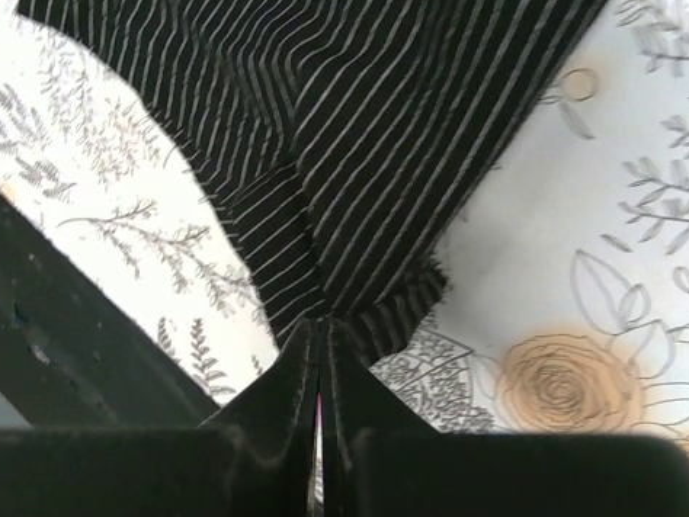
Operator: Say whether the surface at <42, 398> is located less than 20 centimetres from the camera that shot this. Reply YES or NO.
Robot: NO
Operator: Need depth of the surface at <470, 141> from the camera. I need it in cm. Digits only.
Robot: 15.8
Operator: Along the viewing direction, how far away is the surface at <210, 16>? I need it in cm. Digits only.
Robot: 18.1
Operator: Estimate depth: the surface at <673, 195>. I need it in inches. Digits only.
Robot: 5.7
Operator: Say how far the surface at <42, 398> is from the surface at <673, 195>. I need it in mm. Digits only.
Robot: 305
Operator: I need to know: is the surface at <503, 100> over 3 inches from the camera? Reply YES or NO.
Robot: YES
